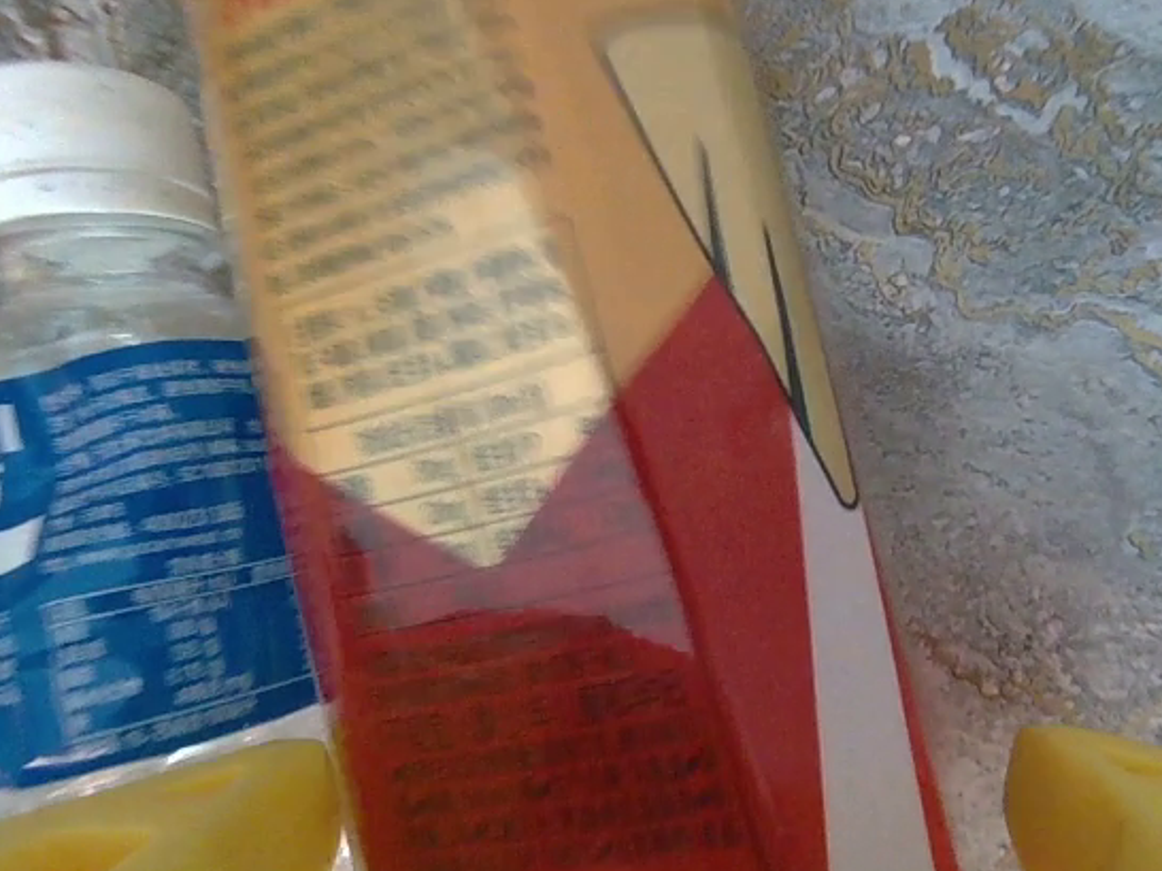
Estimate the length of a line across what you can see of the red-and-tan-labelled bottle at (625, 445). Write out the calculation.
Physical span: about 5.3 cm
Edge pixels: (300, 513), (835, 402)
Span in the image = sqrt((835 - 300)^2 + (513 - 402)^2) = 546 px
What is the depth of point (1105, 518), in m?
0.122
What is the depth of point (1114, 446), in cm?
12.2
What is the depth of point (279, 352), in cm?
7.9
